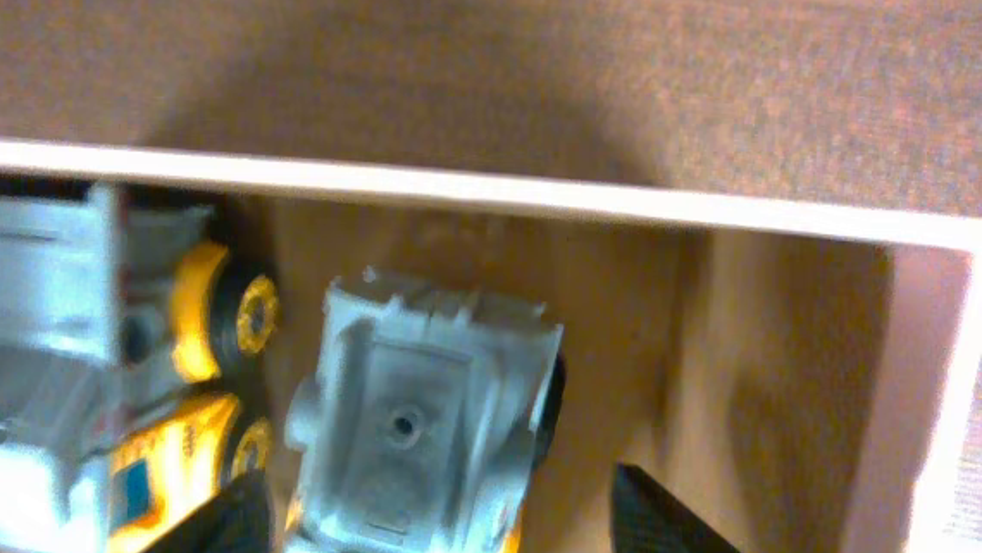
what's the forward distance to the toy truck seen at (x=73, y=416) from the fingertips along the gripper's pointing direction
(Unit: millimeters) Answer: 21 mm.
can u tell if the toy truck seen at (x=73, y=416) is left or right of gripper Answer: Left.
